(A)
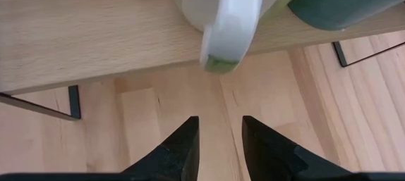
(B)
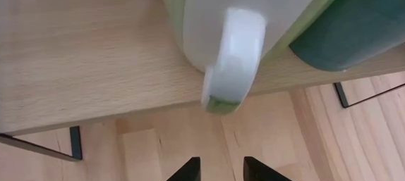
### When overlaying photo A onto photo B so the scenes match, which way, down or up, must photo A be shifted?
down

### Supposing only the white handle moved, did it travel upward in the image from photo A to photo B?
no

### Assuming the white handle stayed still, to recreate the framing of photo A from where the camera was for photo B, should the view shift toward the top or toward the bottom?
toward the bottom

